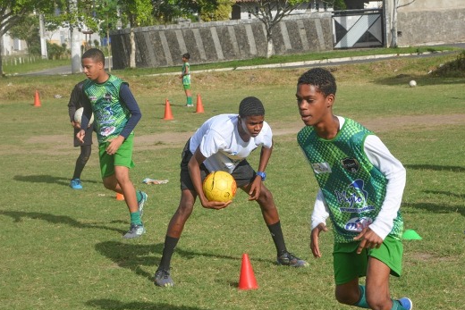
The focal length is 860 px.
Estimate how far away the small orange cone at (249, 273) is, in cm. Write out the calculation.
Opposite edges: (246, 253), (246, 290)
Physical size ~ 34.3 cm
Size in pixels = 290 - 253 = 37 px
Distance = focal length * physical size / size in pixels = 860 * 34.3 / 37 = 797.2 cm
